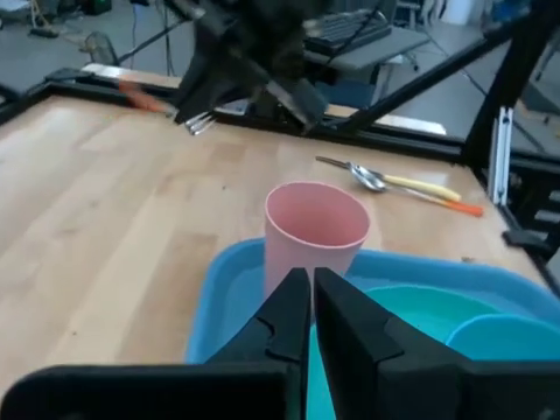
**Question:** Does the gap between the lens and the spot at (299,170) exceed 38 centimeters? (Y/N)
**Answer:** Y

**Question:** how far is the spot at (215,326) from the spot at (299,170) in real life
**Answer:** That's roughly 30.8 centimeters.

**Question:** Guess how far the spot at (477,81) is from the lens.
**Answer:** Close to 432.9 centimeters.

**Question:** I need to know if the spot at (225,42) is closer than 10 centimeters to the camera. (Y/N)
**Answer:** N

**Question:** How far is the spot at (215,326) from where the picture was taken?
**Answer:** That's 31.7 centimeters.

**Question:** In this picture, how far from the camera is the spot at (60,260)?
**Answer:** It's about 35.8 centimeters away.

